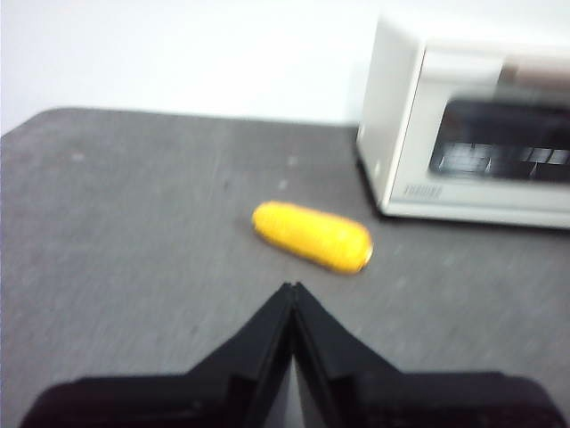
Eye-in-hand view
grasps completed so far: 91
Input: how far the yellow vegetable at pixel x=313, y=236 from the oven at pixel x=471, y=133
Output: 191 mm
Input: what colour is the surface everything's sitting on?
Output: the surface is dark grey.
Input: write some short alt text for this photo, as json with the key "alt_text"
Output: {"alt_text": "a rounded, elongated object on a countertop near a boxy appliance, with a dark gripper in the foreground"}
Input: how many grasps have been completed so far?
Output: 91 grasps have been completed so far.
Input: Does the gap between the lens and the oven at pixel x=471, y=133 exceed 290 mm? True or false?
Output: True
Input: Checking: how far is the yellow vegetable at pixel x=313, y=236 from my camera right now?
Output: 392 mm
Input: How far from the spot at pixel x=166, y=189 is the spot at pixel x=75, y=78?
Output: 350 mm
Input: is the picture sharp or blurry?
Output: pretty blurry
